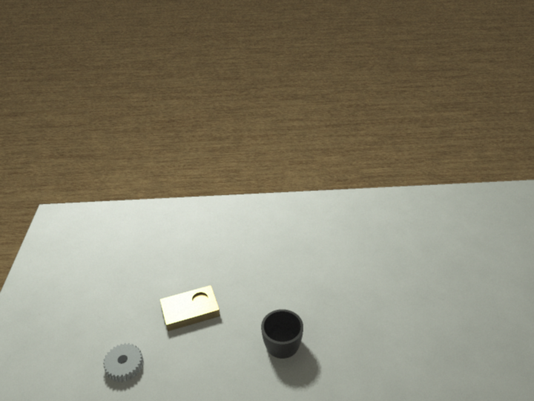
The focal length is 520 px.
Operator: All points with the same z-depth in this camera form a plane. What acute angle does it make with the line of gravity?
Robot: ~40 degrees
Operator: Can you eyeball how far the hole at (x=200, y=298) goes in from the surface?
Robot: ~5 millimeters
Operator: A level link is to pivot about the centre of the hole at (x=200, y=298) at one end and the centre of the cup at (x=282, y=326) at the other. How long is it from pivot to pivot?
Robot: ~143 millimeters
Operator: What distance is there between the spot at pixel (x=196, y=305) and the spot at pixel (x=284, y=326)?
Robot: ~136 millimeters
